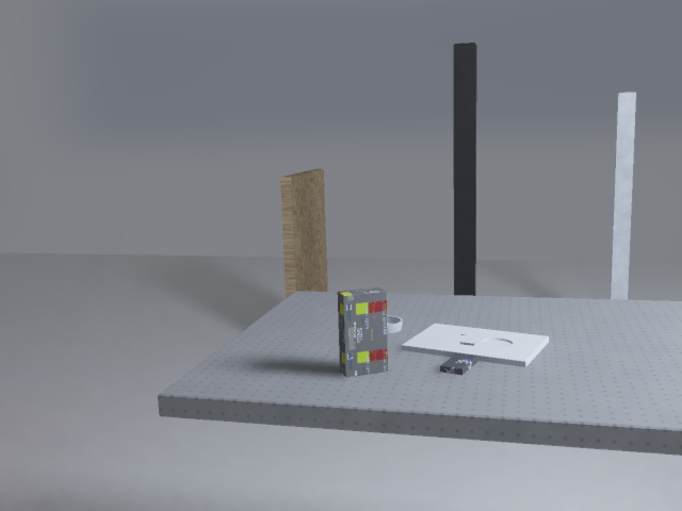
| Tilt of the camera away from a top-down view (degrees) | 80 |
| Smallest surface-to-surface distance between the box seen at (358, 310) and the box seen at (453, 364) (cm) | 6.8 |
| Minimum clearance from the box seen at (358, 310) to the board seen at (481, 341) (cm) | 7.4 |
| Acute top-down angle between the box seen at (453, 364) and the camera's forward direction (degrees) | 31 |
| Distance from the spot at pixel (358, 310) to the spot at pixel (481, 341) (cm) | 22.2 |
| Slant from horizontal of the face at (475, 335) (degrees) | 0 |
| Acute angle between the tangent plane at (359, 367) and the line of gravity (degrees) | 0 |
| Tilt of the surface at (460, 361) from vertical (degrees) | 89 |
